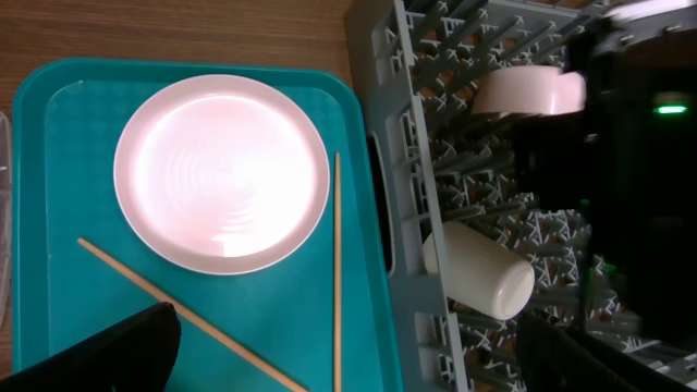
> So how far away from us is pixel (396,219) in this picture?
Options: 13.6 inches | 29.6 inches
13.6 inches
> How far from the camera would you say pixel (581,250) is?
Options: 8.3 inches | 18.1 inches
18.1 inches
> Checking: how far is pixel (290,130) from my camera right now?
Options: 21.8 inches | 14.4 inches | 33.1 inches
14.4 inches
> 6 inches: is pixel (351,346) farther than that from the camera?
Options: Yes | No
Yes
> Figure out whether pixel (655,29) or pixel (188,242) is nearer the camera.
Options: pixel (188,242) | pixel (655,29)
pixel (655,29)
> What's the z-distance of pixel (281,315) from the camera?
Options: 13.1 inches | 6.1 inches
13.1 inches
